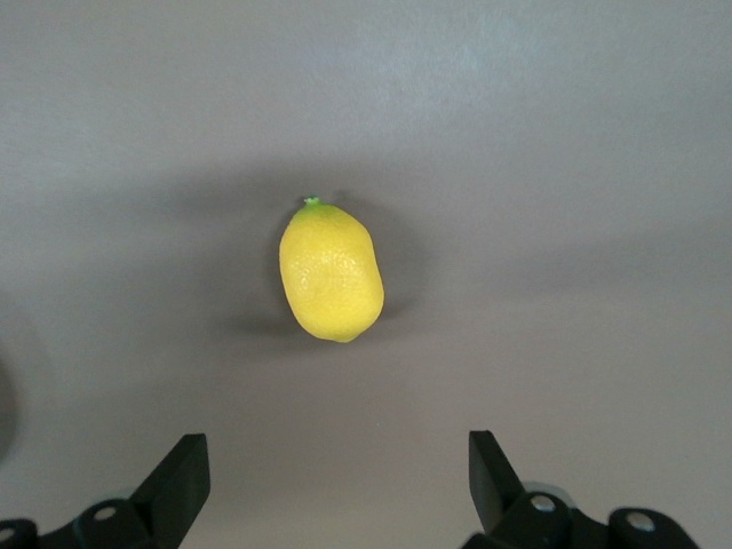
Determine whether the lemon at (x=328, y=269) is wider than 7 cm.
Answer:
No
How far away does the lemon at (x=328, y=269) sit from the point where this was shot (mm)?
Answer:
249 mm
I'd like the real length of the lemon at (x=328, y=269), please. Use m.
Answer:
0.093 m
